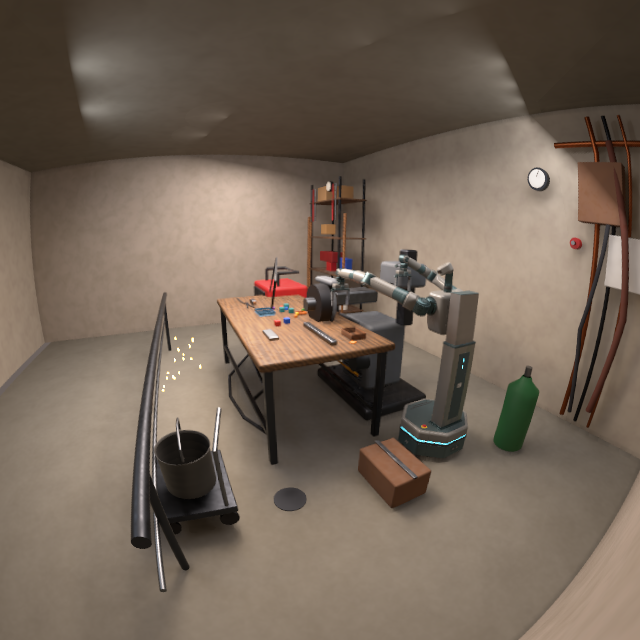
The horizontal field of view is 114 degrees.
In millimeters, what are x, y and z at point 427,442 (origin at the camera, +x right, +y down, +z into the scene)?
(814, 927, 2228)

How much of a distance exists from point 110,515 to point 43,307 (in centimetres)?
480.4

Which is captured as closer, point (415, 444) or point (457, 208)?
point (415, 444)

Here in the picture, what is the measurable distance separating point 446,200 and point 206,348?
13.013ft

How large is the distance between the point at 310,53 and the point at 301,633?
360.8 cm

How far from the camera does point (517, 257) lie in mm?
2989

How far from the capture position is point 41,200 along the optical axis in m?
3.847

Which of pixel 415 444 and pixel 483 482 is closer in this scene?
pixel 483 482

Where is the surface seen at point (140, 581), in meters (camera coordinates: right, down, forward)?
(-0.955, 1.392, 1.123)

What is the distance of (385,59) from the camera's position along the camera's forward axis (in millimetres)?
1926

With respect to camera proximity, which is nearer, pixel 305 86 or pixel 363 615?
pixel 363 615

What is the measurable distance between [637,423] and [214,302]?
20.792 ft

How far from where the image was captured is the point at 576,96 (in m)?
1.702

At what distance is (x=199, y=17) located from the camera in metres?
1.276

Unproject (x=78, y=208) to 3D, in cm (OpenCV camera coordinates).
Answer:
(-415.0, -191.6, 422.2)

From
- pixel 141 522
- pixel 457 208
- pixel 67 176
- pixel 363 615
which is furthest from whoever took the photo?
pixel 67 176

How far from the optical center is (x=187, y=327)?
5.563 m

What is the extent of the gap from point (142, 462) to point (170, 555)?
32.49 inches

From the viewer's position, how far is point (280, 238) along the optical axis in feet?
19.515

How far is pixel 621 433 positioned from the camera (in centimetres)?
192.5

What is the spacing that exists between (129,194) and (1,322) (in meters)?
2.981

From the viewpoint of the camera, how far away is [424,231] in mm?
4300

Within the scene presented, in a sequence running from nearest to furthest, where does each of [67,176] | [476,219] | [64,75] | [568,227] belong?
1. [64,75]
2. [568,227]
3. [476,219]
4. [67,176]
